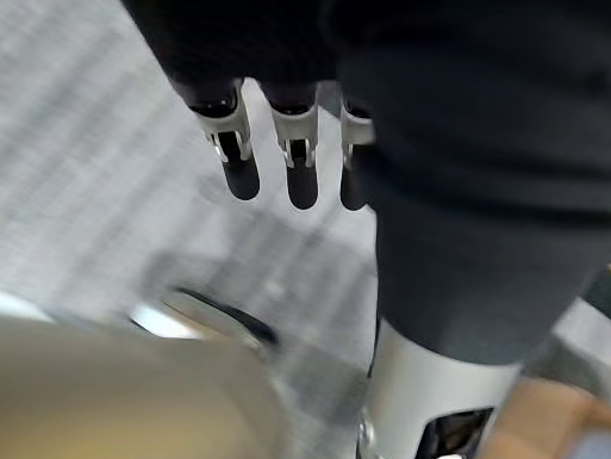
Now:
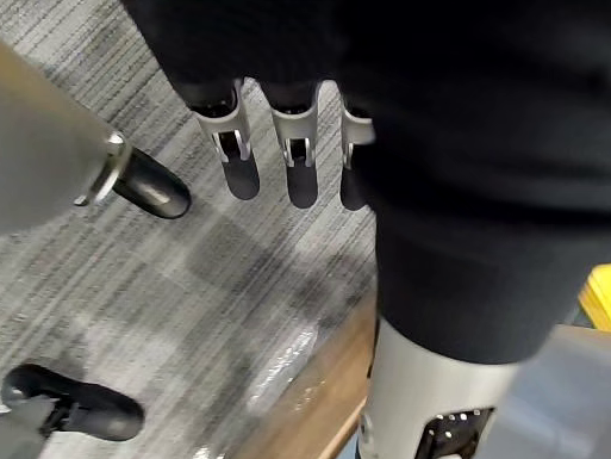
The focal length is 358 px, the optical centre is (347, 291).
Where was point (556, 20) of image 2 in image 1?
on the gripper
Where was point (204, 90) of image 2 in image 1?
on the gripper
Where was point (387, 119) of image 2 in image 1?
on the gripper
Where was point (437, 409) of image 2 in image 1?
on the gripper
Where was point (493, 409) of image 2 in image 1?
on the gripper
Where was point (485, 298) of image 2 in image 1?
on the gripper
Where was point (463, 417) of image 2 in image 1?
on the gripper
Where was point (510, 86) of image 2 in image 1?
on the gripper
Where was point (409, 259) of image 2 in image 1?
on the gripper
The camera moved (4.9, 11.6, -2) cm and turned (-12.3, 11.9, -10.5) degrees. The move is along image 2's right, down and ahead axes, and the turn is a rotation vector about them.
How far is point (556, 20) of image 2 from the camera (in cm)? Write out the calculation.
Match in image 1: it moves with the camera, so can't triangulate
Depth by eye ≈ 4.4 cm
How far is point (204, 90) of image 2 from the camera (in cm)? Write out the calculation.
Match in image 1: it moves with the camera, so can't triangulate
Depth by eye ≈ 10.5 cm
